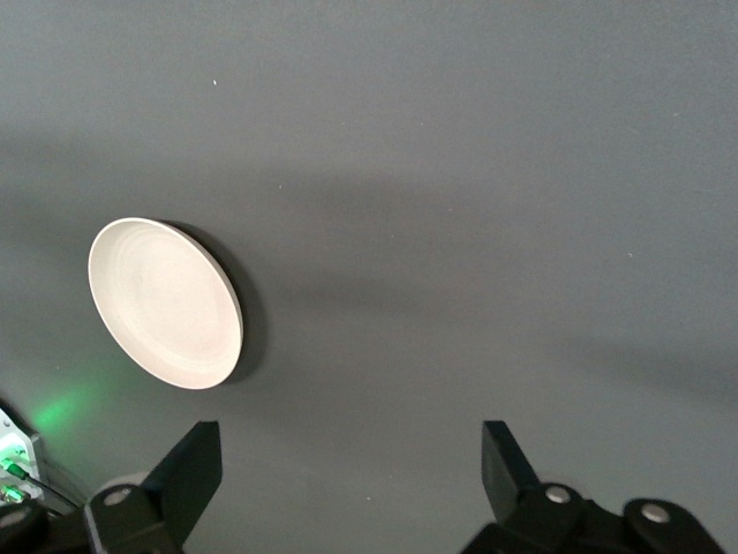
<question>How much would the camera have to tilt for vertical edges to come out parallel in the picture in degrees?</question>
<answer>Roughly 59°</answer>
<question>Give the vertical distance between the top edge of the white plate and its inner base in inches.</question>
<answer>Roughly 0.7 inches</answer>
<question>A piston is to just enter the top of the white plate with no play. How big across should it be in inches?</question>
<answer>Roughly 7.3 inches</answer>
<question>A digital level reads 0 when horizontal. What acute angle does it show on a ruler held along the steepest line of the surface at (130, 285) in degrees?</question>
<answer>Roughly 9°</answer>
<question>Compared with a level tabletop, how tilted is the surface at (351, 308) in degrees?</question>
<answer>Roughly 0°</answer>
